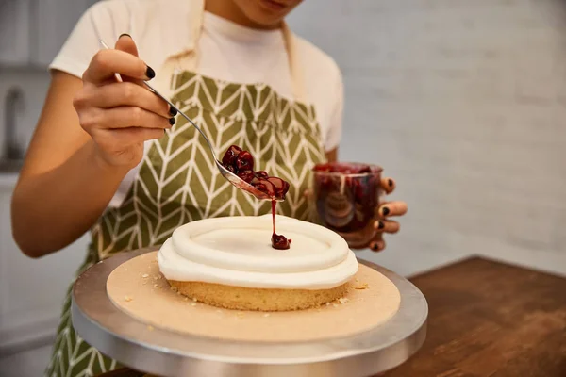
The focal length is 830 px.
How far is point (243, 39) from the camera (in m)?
1.11
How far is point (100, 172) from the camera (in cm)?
82.0
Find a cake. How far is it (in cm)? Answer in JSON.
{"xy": [256, 264], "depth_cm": 67.7}
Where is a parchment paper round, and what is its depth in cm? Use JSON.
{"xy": [248, 325], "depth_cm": 63.9}
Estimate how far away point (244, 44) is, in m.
1.11
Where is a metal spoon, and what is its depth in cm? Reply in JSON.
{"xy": [219, 164], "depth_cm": 76.4}
